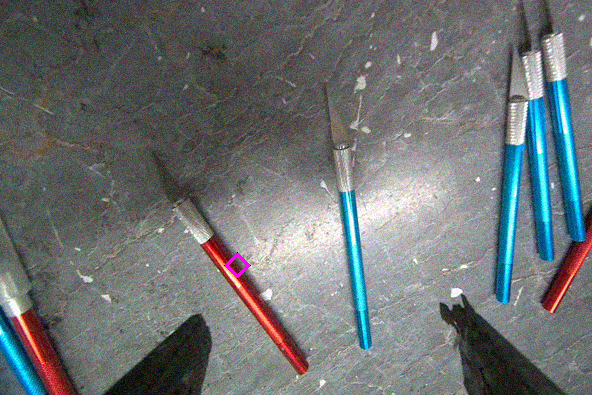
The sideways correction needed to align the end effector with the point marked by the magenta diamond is 4.9 centimeters left.
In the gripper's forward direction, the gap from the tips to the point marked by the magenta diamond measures 4.5 centimeters.
